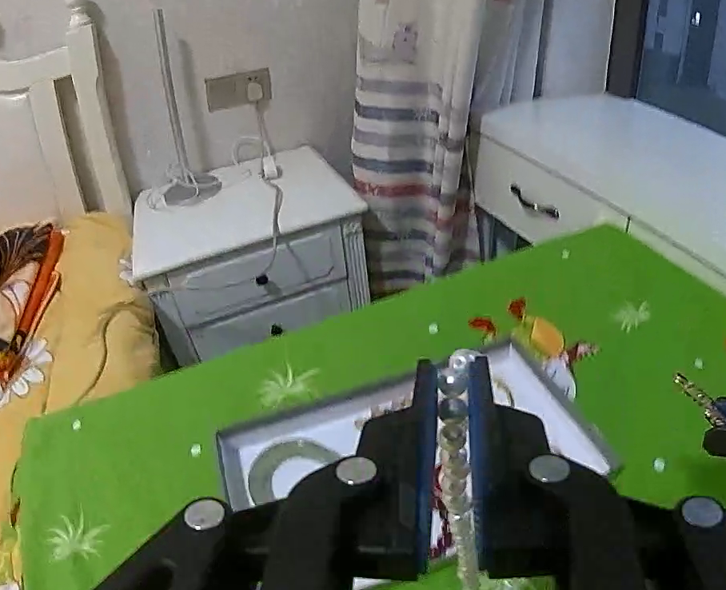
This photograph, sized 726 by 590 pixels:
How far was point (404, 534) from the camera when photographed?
0.269ft

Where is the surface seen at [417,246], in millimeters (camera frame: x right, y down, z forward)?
(137, -122, 1234)

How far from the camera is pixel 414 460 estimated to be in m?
0.10

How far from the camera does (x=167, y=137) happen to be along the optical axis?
1190 millimetres

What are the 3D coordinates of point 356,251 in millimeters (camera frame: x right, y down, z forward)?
(-16, -100, 1135)

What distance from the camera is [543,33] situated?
2.851ft

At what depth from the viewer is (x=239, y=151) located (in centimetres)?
129.5

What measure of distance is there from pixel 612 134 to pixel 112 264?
1.06m

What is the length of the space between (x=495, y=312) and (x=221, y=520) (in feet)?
1.58

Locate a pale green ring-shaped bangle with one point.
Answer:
[285,452]

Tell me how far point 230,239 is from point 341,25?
66.9 cm

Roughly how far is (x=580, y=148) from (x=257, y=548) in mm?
811

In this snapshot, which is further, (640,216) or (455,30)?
(455,30)

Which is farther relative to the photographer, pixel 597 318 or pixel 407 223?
pixel 407 223

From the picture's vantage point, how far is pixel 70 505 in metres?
0.37

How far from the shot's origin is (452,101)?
84.4cm

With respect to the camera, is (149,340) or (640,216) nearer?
(640,216)

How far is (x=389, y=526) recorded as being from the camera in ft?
0.28
